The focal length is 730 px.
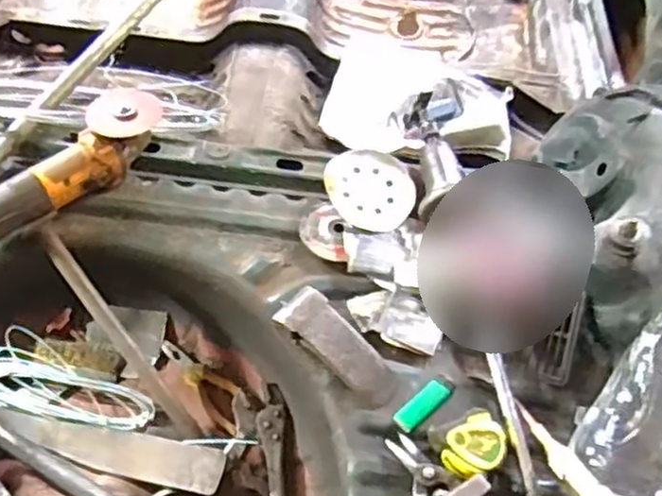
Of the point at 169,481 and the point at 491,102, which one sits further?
the point at 491,102

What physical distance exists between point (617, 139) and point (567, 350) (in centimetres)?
31.7

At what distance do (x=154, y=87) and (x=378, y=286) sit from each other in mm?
801

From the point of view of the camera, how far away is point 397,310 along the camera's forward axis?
2.934ft

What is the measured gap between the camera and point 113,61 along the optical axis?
147.2 cm

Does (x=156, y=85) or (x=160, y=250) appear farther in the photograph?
(x=156, y=85)

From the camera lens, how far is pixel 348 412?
84.1 centimetres

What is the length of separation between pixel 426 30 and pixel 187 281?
1.185m

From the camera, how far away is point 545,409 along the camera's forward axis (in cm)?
87.8

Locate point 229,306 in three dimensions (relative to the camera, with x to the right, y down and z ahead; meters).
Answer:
(-0.131, 0.075, 0.926)

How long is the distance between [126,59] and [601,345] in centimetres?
108.6

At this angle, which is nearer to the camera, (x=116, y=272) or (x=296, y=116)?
(x=116, y=272)

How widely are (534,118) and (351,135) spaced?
0.376 metres

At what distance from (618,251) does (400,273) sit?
0.239 m

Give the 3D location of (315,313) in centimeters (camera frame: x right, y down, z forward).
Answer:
(-2.0, 7.6, 85.6)

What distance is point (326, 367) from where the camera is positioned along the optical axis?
0.852m

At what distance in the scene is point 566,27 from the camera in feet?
5.498

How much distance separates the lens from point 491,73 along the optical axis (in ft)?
5.133

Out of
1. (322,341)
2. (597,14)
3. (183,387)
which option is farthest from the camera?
(597,14)

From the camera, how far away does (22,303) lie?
1.135 metres

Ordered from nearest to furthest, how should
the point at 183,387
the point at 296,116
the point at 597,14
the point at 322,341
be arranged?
the point at 322,341, the point at 183,387, the point at 296,116, the point at 597,14

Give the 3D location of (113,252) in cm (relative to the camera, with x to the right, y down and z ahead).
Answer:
(-27.9, 0.6, 91.7)

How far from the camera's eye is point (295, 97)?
1445 mm
